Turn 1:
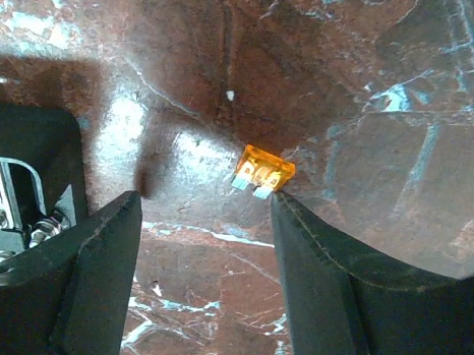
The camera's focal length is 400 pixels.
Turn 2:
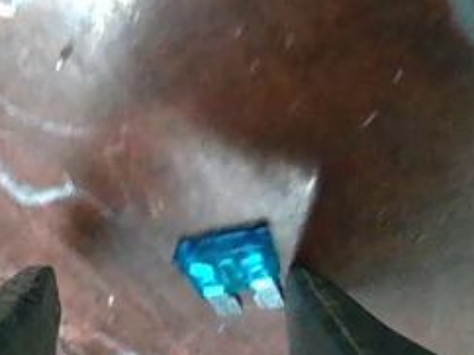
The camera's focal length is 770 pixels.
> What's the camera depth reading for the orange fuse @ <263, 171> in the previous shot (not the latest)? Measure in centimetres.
~14.0cm.
